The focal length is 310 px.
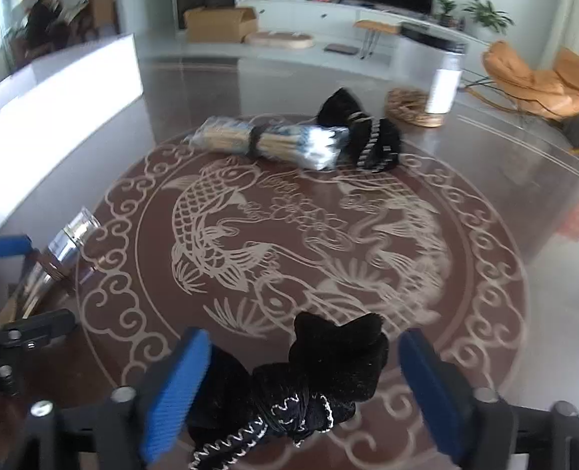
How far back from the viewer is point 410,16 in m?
2.028

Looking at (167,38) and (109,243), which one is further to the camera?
(167,38)

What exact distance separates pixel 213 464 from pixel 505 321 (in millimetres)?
189

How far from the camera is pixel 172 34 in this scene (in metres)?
2.884

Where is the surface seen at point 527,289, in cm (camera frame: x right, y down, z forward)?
(17.8, 3.9, 17.9)

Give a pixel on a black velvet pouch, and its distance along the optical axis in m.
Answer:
(326, 378), 0.099 m

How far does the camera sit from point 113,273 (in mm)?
178

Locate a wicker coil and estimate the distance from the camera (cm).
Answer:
(413,107), 32.3 cm

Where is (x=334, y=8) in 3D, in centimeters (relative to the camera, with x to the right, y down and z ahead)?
(36.1, -196.1, 211.3)

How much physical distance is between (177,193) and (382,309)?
0.172m

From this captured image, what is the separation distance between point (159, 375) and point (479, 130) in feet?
1.428

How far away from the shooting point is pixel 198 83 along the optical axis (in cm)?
40.7

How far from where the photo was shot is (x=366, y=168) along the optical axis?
0.246 m

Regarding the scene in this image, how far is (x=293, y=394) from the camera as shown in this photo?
9.6 cm

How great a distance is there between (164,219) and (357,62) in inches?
92.25

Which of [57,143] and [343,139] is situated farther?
[57,143]

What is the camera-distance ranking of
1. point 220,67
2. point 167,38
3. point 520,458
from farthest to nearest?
point 167,38 > point 220,67 > point 520,458

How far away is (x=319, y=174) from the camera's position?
0.247m

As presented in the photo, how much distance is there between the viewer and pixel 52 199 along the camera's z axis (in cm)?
24.5
